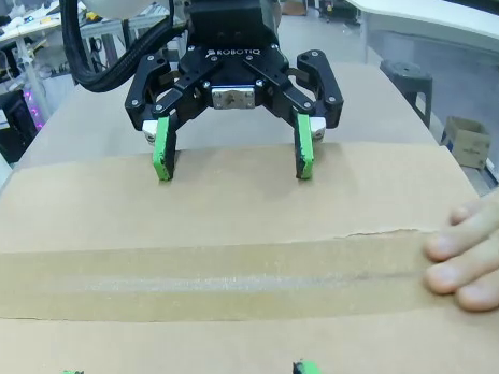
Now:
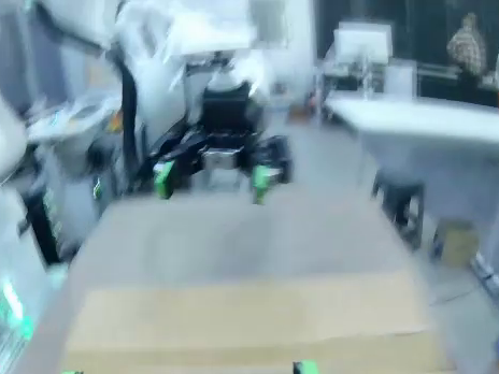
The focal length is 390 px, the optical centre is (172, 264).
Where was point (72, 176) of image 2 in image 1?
[52, 69]
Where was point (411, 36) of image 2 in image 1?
out of view
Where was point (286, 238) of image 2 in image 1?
hidden
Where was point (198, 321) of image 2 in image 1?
[150, 204]
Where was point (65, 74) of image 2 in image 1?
out of view
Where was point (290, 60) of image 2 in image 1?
out of view
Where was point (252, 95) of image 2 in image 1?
out of view
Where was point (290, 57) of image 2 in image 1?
out of view
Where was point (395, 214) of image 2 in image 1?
hidden
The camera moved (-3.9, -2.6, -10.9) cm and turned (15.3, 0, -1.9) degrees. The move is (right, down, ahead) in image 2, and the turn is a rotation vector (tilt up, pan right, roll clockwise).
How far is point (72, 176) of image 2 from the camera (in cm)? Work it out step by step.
Match in image 1: (52, 69)
Lens distortion: too large to triangulate
Depth ≈ 228.3 cm
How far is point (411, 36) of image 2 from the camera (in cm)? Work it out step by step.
Match in image 1: out of view, so can't triangulate
Depth ≈ 412.8 cm
